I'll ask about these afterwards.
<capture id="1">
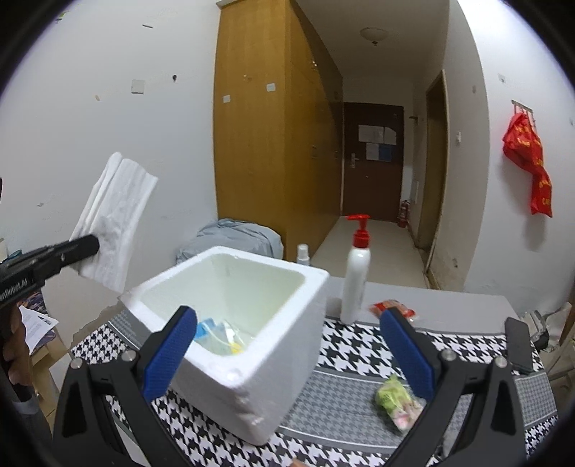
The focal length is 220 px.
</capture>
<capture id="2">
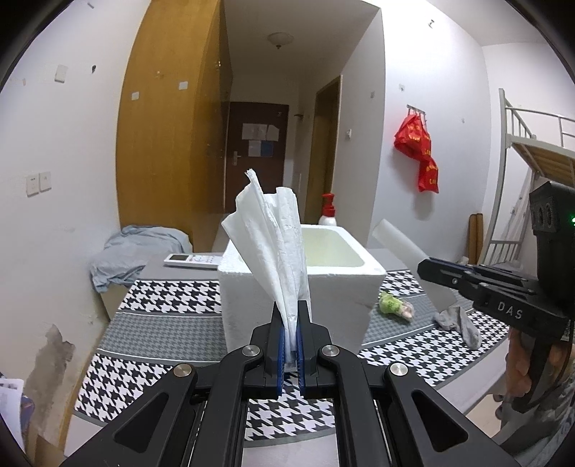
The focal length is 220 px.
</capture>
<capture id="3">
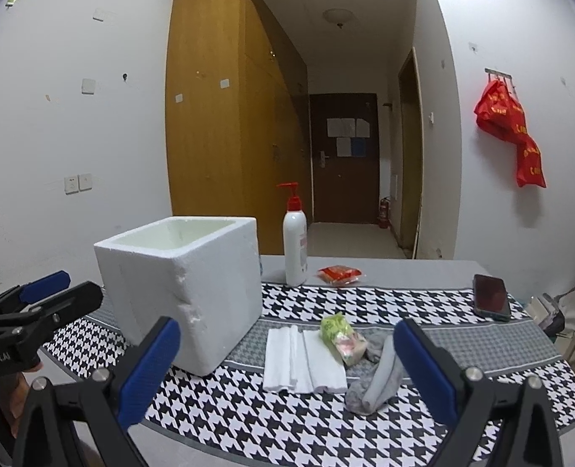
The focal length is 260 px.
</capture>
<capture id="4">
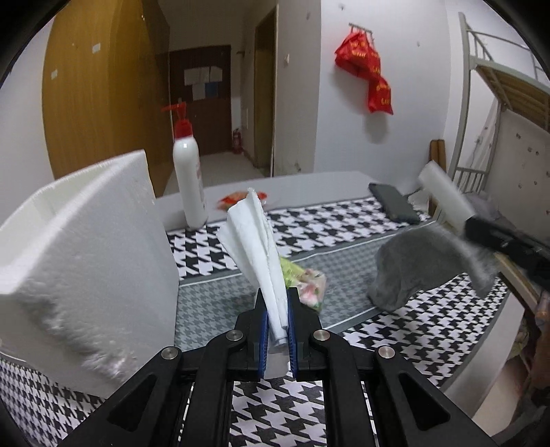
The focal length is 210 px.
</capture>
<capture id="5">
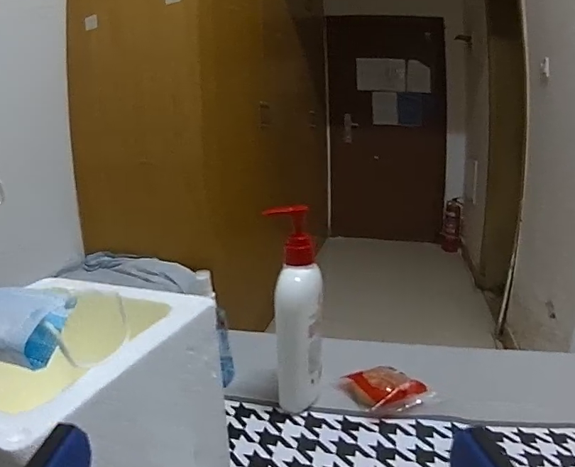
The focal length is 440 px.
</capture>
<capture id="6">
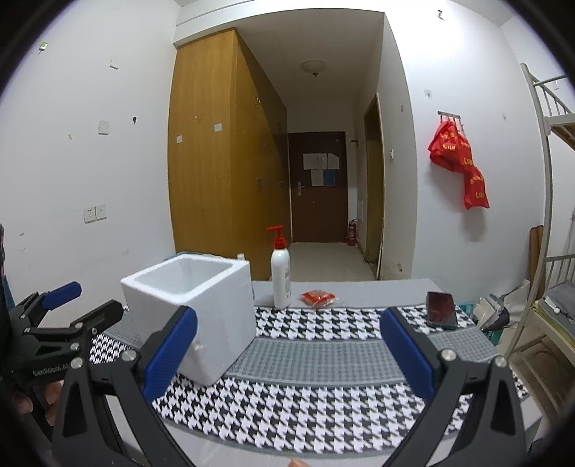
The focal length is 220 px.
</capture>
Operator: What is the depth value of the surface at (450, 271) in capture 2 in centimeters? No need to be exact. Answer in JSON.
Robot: {"result_cm": 15}
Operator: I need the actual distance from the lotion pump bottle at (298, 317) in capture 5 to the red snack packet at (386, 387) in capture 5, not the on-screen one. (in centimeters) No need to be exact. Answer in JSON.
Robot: {"result_cm": 12}
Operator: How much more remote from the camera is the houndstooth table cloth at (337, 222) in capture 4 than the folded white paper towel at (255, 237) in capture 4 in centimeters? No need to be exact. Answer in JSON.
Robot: {"result_cm": 22}
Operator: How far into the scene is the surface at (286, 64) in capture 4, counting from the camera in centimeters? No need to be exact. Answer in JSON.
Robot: {"result_cm": 129}
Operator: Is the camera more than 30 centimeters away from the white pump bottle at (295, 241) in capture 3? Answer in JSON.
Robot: {"result": true}
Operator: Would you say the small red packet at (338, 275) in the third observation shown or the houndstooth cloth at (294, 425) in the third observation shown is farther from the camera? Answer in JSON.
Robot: {"result": "small red packet"}
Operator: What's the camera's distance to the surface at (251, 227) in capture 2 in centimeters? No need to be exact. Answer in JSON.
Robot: {"result_cm": 12}
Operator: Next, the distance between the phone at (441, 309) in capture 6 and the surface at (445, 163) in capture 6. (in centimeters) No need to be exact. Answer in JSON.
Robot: {"result_cm": 113}
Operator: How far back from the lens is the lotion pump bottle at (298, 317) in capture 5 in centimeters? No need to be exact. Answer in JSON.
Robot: {"result_cm": 38}
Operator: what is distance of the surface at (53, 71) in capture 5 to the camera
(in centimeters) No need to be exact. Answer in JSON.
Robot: {"result_cm": 143}
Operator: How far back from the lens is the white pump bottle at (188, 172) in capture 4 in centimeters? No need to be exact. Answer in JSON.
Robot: {"result_cm": 28}
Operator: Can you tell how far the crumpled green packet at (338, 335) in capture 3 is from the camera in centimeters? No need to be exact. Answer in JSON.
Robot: {"result_cm": 30}
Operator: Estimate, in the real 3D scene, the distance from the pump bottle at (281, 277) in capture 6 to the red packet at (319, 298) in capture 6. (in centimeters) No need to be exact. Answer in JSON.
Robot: {"result_cm": 11}
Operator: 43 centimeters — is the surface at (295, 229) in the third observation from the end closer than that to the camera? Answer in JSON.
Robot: {"result": true}
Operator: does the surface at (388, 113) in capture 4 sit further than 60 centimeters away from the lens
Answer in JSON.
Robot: {"result": true}
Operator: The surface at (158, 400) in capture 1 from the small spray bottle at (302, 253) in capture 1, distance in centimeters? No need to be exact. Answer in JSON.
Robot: {"result_cm": 35}
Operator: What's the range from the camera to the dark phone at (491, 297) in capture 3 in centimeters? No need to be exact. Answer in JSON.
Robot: {"result_cm": 36}
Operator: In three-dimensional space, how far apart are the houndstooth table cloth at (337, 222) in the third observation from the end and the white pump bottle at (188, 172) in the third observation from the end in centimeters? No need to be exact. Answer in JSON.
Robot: {"result_cm": 25}
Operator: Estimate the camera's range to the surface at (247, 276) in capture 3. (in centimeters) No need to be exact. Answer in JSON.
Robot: {"result_cm": 36}
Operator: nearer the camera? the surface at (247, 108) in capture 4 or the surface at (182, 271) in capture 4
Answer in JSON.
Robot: {"result": "surface at (182, 271) in capture 4"}
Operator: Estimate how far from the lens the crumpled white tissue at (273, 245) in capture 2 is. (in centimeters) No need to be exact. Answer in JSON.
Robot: {"result_cm": 12}
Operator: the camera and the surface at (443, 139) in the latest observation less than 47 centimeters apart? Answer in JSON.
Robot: {"result": false}
